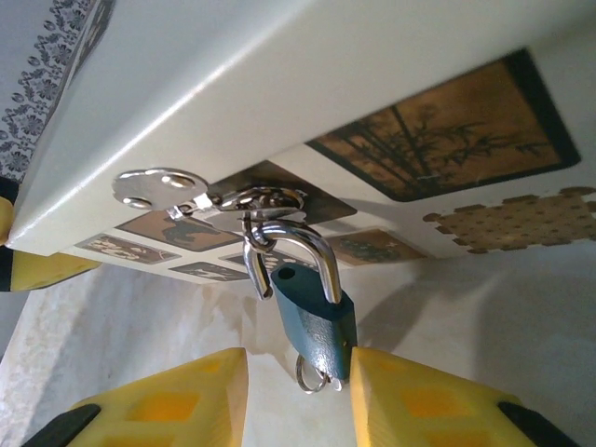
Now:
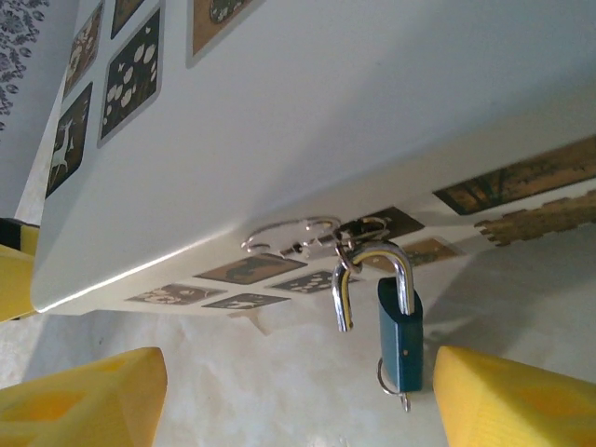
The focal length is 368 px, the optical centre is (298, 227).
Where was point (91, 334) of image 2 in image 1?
[101, 366]
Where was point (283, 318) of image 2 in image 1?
hidden
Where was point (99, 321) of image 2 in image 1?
[110, 351]
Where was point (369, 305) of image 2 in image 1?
[448, 346]
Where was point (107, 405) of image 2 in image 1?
on the gripper
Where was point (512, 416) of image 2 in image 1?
on the gripper
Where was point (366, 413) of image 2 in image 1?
out of view
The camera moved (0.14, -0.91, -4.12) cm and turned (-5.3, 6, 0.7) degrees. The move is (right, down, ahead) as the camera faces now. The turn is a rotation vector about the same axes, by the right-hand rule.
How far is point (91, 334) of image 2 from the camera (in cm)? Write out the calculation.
Match in image 1: (101, 366)
Lens distortion: small
With the camera's turn undone = (101, 366) rotated by (5.3, -6, -0.7) degrees = (57, 338)
Parallax in x = 57 - 91 = -34 px
Pixels from centre = 57 - 298 = -241 px
Depth = (focal length * move right - pixels from centre * move ahead) / parallax = (368 * 0.14 - (-241) * (-4.12)) / (-34) = (51.52 - 992.92) / (-34) = -941.4 / (-34) = 27.7 cm
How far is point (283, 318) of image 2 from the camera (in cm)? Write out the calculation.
Match in image 1: hidden, so can't triangulate
Estimated depth ~ 16.4 cm
